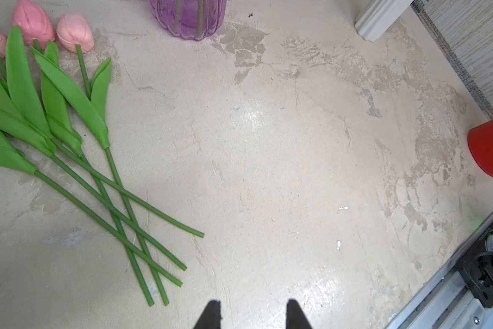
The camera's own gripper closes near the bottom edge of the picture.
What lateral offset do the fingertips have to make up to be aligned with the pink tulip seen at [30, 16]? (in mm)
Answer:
Left 235 millimeters.
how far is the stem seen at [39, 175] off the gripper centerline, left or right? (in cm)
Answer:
Left 20.9 centimeters.
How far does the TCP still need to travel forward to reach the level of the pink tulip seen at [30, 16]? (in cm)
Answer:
23.0 centimeters.
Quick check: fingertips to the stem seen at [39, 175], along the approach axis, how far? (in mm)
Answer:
144 millimeters.
